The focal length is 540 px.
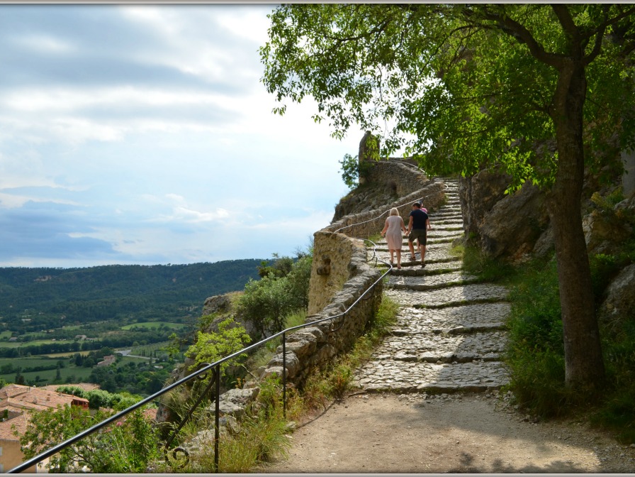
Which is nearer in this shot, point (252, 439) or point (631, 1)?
point (252, 439)

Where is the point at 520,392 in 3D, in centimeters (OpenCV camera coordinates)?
(255, 193, 676)

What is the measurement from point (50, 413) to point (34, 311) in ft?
186

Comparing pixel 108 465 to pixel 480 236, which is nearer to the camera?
pixel 108 465

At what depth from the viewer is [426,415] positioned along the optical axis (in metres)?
6.96

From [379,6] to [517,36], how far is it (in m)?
1.85

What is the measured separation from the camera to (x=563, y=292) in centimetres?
650

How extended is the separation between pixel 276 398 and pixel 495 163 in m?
4.85

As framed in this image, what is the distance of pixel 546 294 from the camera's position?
9528 mm

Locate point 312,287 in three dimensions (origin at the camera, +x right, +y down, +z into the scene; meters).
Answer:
(-0.17, 1.62, 17.84)

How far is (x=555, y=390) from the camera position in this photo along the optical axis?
6.40 metres

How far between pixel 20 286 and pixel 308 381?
60.5 metres

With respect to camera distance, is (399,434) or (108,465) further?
(399,434)

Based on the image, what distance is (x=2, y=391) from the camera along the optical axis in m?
18.5

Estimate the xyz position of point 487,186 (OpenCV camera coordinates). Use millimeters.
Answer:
(4617, -1415, 14650)

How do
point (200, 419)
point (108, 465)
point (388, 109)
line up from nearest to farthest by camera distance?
point (108, 465)
point (200, 419)
point (388, 109)

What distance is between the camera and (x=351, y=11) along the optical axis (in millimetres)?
7597

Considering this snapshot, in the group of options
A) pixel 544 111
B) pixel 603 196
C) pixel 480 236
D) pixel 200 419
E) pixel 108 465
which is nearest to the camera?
pixel 108 465

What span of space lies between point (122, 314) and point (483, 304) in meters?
61.8

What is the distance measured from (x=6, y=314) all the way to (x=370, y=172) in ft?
128

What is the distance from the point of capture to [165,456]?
4.86m

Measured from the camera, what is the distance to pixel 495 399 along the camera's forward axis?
722 cm

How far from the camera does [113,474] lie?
13.9 ft
